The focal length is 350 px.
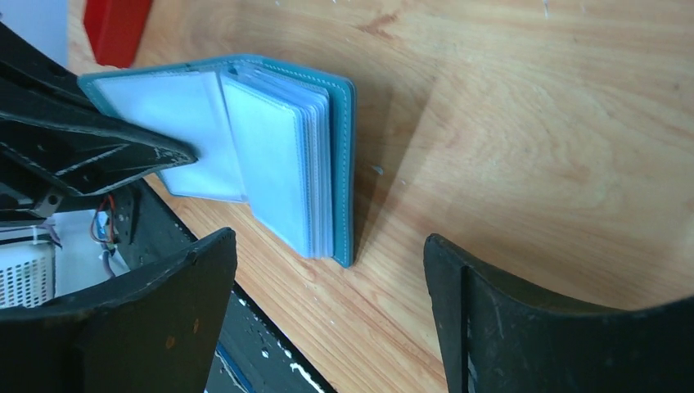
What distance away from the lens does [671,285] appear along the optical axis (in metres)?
0.110

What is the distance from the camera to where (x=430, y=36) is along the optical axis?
0.155 m

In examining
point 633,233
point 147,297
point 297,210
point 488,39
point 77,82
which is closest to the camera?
point 147,297

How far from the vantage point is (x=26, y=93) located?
17.7cm

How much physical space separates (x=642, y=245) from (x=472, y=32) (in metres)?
0.099

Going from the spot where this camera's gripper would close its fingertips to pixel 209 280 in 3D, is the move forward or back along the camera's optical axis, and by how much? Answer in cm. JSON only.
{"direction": "back", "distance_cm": 3.2}

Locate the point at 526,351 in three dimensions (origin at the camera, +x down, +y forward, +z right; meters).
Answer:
(0.029, 0.064, 0.034)

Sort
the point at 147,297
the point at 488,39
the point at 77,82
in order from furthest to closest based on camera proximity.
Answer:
the point at 77,82, the point at 488,39, the point at 147,297

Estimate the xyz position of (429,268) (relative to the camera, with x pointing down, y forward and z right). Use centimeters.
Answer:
(2.9, 13.5, 3.3)

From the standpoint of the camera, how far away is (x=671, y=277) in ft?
0.360

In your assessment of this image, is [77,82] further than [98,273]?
No

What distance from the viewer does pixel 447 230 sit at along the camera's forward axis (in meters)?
0.158

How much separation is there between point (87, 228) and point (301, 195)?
562 millimetres

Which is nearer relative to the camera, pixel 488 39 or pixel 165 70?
pixel 488 39

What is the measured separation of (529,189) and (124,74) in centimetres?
19.6

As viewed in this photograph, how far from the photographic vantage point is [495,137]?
0.462 feet

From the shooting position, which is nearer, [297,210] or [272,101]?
[272,101]

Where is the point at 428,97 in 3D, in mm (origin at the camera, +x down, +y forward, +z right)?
(-44, 158, 38)

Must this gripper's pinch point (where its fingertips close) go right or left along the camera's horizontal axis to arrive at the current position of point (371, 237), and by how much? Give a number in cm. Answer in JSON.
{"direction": "right", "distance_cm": 2.1}

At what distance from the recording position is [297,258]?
228 millimetres

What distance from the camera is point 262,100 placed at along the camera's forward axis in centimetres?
14.9

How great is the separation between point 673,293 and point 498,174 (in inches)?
2.56

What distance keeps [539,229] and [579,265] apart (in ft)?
0.058

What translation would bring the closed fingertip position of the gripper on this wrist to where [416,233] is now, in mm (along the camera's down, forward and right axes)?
(1, 19, 41)

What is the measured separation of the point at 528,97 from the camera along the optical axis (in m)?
0.132

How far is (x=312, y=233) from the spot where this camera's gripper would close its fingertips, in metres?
0.026

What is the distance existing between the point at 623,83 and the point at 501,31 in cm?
4.6
